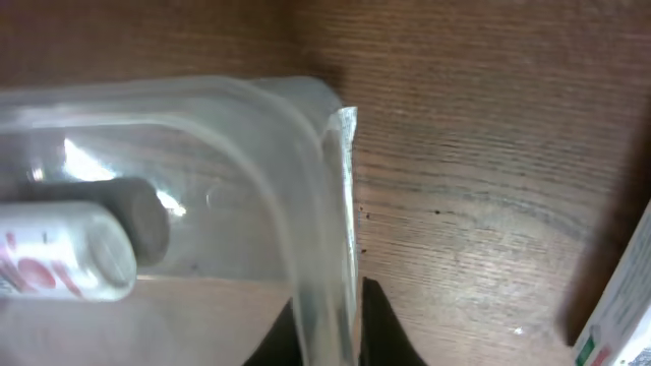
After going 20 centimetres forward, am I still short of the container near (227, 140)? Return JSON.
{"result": false}

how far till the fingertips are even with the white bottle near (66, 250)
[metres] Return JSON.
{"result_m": 0.060}

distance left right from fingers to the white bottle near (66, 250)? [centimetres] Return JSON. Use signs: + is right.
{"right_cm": -12.6}

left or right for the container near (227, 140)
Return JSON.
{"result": "left"}

